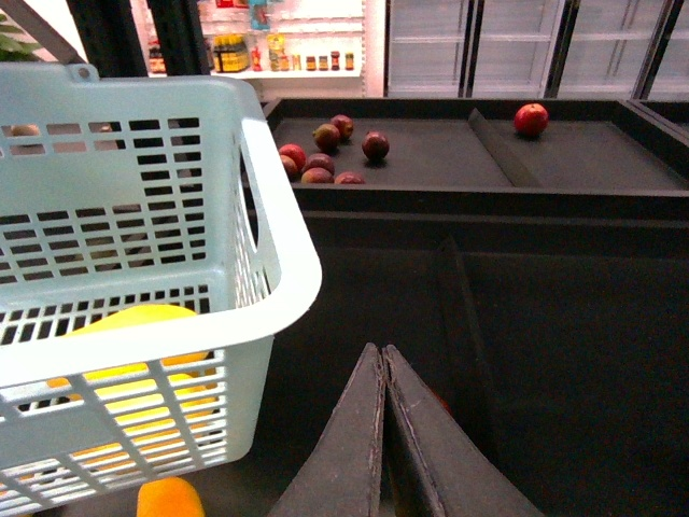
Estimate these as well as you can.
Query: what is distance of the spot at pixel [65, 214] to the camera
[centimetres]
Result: I'd estimate 38.3 cm.
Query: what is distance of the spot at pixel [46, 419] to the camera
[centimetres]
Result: I'd estimate 17.6 cm.
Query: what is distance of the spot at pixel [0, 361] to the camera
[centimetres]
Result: I'd estimate 13.6 cm.
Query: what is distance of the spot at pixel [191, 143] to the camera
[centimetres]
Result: I'd estimate 36.7 cm.
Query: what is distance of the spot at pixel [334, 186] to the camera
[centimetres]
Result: I'd estimate 90.7 cm.
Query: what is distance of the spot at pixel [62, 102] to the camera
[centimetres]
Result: I'd estimate 31.8 cm.
